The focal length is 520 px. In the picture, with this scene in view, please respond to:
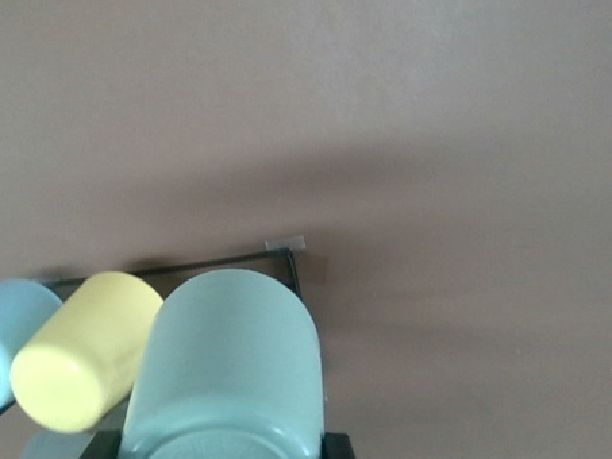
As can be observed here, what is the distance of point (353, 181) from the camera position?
0.386 m

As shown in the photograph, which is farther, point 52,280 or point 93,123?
point 52,280

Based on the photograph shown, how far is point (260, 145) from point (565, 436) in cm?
33.2

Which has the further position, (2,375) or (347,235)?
(347,235)

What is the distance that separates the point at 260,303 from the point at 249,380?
0.160ft

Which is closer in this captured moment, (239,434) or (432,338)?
(239,434)

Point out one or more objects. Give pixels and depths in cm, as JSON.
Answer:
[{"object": "mint cup", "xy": [226, 415], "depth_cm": 13.0}]

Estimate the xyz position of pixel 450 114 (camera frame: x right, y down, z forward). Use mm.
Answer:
(97, -78, 369)

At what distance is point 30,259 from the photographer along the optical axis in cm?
42.4

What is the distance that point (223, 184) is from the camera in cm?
39.4

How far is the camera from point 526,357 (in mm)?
408

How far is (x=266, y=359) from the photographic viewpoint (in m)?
0.155

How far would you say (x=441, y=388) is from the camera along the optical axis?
0.420 meters

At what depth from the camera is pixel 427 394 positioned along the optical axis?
0.423m

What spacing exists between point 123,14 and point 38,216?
0.174m

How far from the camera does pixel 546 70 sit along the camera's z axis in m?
0.358

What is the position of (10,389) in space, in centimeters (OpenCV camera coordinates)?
(-17.0, 9.2, 28.0)

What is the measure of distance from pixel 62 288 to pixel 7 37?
199mm
